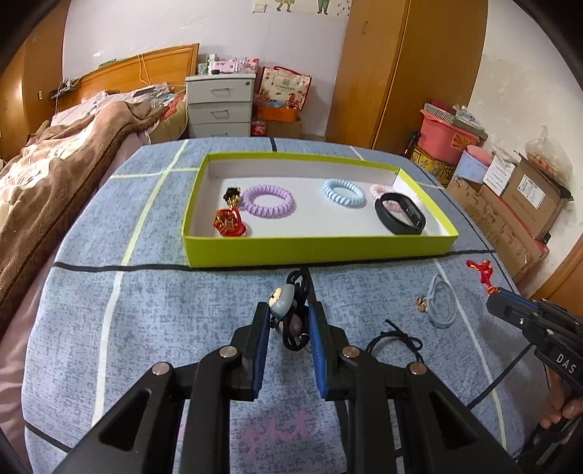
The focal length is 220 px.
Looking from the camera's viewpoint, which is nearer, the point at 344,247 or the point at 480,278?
the point at 344,247

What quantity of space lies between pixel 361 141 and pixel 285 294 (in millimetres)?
1229

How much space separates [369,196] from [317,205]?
83 millimetres

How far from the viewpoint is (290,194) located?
0.772 ft

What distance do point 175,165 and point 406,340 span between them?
343mm

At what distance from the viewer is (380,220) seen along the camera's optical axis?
0.238 meters

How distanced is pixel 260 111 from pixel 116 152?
3.643 feet

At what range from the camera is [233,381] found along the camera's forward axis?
6.8 centimetres

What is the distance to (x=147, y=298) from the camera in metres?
0.142

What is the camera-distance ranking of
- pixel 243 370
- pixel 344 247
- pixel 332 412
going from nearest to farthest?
pixel 243 370, pixel 332 412, pixel 344 247

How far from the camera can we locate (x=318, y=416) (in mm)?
105

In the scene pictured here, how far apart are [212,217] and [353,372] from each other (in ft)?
0.616

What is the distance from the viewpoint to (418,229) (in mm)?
215

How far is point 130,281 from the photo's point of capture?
148 millimetres

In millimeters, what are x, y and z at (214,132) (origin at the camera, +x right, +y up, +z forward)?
(-445, 716, 1170)

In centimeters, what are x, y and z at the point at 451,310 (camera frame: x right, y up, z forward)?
(15.9, -5.8, 17.0)

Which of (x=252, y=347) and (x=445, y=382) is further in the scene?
(x=445, y=382)

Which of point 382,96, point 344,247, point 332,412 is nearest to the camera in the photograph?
point 332,412

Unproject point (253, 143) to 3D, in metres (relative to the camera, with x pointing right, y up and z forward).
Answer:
(-0.059, 0.185, 0.351)

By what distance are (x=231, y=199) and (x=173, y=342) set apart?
0.147m

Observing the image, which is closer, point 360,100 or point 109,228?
point 109,228

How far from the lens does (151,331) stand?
0.416ft

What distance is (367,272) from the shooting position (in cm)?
18.8
